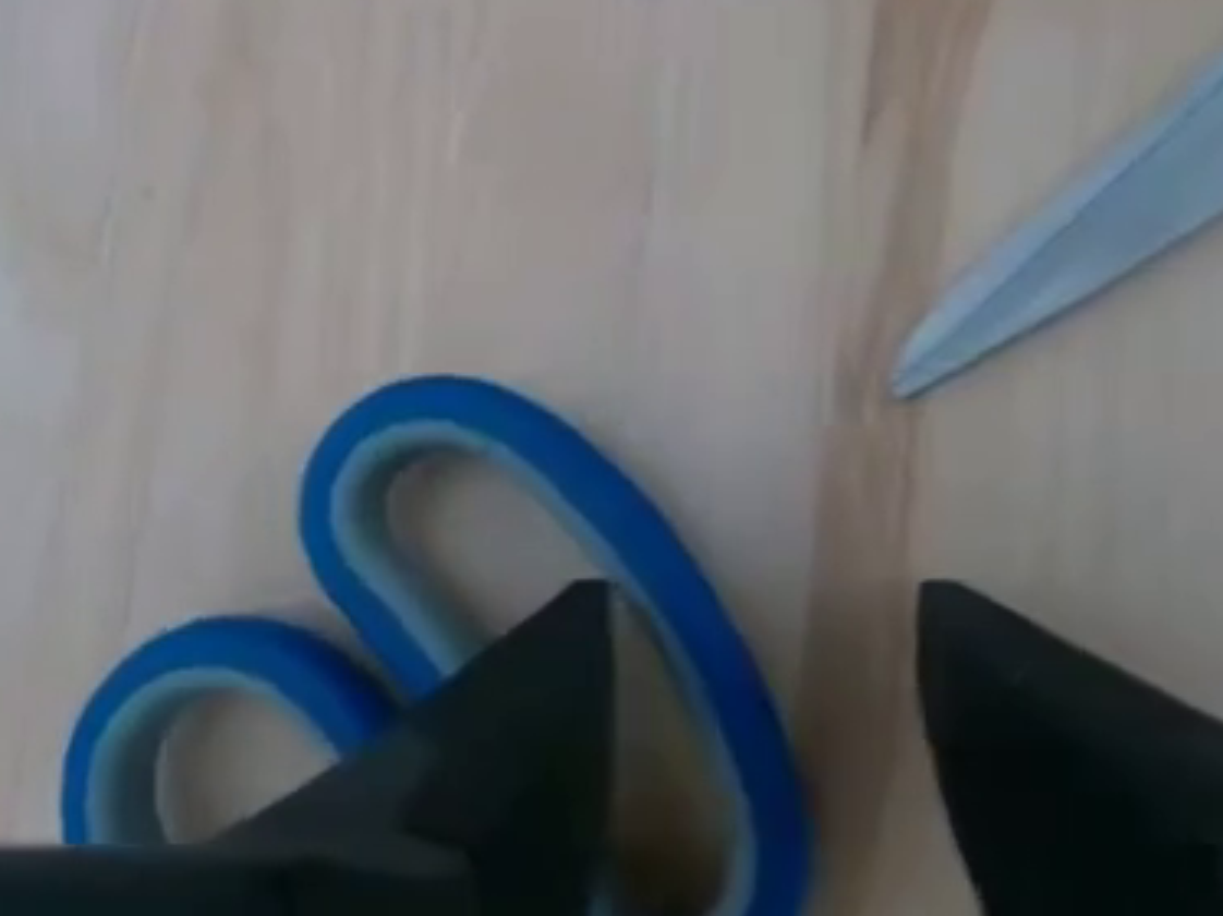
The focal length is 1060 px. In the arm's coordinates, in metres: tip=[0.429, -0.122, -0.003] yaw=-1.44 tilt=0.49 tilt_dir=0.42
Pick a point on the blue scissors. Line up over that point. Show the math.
Blue scissors: at (747, 727)
Where the gripper would land: (770, 631)
Error right in the image: about -0.002 m
Error up in the image: about -0.010 m
Image right, in the arm's axes = (cos(yaw), sin(yaw)) = (cos(-1.44), sin(-1.44)) = (0.130, -0.991)
Image up, in the arm's axes = (-sin(yaw), cos(yaw)) = (0.991, 0.130)
Move = error right * image right + error up * image up = -0.002 * (0.130, -0.991) + (-0.010) * (0.991, 0.130) = (-0.010, 0.001) m
New position = tip + move = (0.429, -0.122) + (-0.010, 0.001) = (0.419, -0.121) m
Length of the move = sqrt((-0.010)^2 + 0.001^2) = 0.010 m
Lined up already (within 0.02 m)? 0.010 < 0.02, so yes
